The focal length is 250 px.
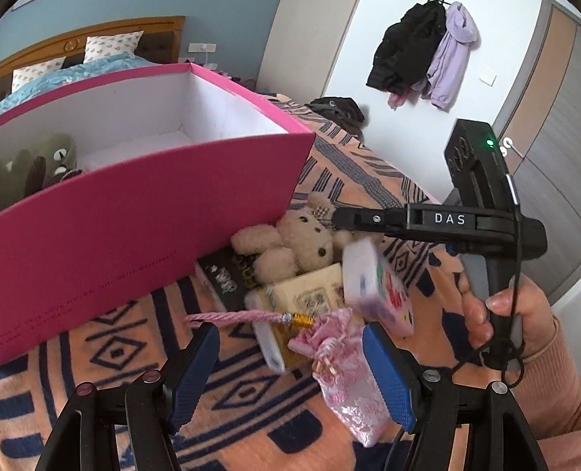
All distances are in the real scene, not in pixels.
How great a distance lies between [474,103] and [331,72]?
1.03 meters

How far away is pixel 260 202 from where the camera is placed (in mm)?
173

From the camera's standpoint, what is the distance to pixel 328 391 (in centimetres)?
11.7

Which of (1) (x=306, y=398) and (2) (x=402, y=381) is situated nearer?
(2) (x=402, y=381)

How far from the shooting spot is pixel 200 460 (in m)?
0.09

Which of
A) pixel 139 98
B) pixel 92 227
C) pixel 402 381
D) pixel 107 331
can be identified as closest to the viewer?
pixel 402 381

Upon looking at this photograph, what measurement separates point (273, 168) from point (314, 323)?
0.10 m

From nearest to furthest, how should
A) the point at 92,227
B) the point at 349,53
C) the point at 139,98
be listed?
1. the point at 92,227
2. the point at 139,98
3. the point at 349,53

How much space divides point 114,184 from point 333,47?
1965 mm

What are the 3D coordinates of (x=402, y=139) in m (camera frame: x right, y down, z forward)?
(0.678, -0.605, 1.367)

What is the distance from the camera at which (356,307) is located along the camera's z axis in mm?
153

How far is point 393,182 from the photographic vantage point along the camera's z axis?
394mm

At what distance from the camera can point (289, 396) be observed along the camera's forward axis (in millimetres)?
136

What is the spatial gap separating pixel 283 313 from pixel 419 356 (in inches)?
5.19

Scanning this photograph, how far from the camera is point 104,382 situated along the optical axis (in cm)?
10.4

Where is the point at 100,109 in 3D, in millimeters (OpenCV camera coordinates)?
(-225, -158, 211)

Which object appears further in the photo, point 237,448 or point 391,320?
point 391,320

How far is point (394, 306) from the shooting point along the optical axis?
0.16m

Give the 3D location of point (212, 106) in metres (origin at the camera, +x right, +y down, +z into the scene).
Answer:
(-0.084, -0.143, 0.241)

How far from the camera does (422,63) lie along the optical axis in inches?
37.03

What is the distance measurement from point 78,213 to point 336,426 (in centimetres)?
18.6

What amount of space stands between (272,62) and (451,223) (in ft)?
7.96

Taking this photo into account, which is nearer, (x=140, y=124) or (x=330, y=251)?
(x=330, y=251)
